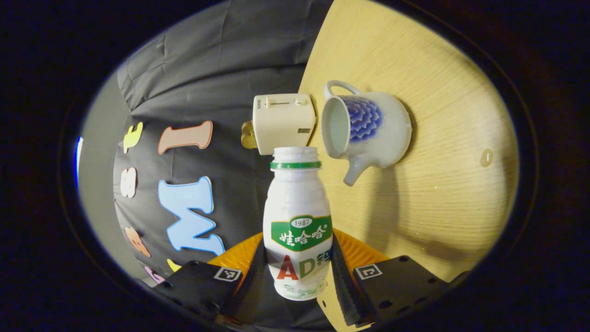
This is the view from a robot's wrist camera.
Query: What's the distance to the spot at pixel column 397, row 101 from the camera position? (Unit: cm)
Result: Looks like 9.4 centimeters.
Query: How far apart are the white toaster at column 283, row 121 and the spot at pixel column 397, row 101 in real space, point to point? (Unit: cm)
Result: My estimate is 29.4 centimeters.
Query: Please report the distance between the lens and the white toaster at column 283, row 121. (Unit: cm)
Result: 35.4 centimeters or so.
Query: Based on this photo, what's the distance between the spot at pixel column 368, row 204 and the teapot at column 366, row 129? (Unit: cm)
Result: Somewhere around 13.8 centimeters.
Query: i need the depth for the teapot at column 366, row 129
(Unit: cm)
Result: The camera is 9.6 centimeters from the teapot at column 366, row 129.
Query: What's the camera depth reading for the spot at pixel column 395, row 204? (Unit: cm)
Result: It's about 13.4 centimeters away.
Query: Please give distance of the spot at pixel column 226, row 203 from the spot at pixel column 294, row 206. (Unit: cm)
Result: approx 50.8 centimeters
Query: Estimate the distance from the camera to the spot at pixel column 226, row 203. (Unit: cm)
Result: Around 50.9 centimeters.
